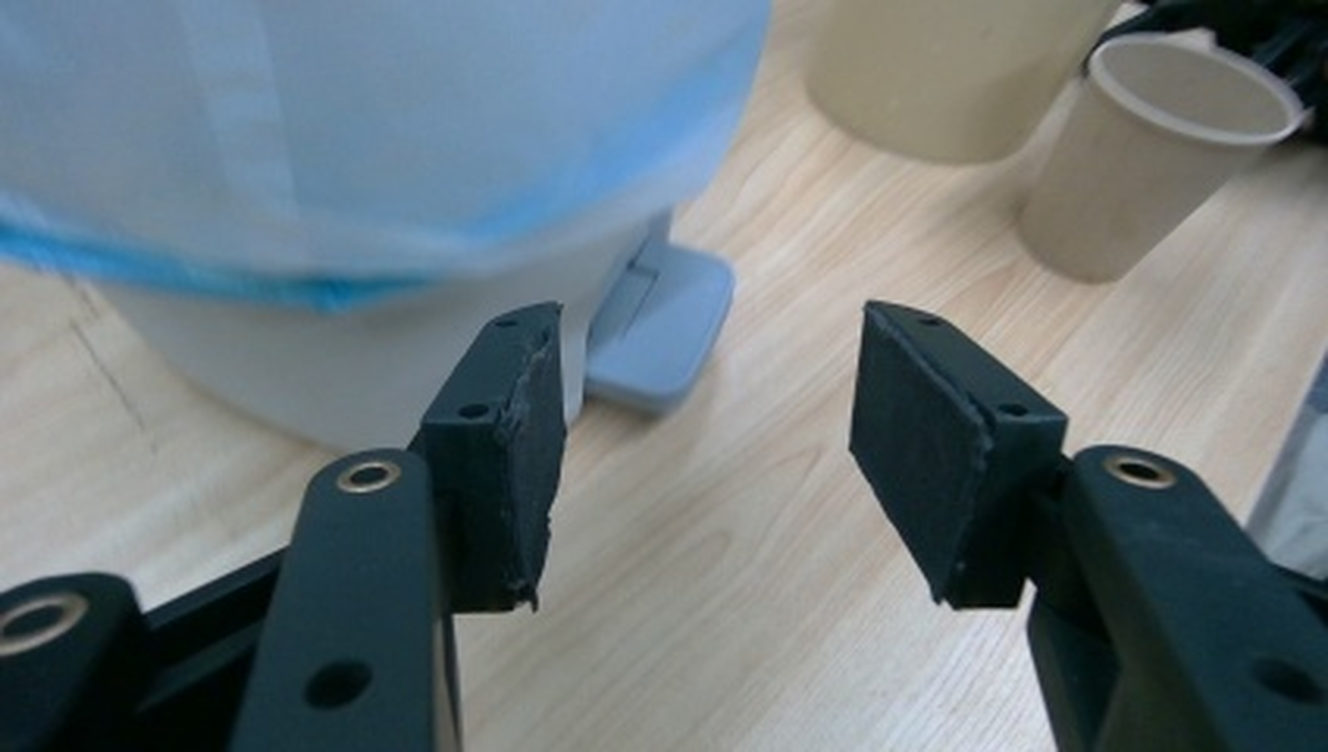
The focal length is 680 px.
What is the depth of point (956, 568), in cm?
8.4
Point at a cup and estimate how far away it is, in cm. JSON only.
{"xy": [1144, 133], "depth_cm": 25.0}
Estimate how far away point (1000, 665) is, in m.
0.207
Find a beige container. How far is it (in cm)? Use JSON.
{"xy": [938, 73], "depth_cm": 31.9}
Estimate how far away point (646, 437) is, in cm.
24.5
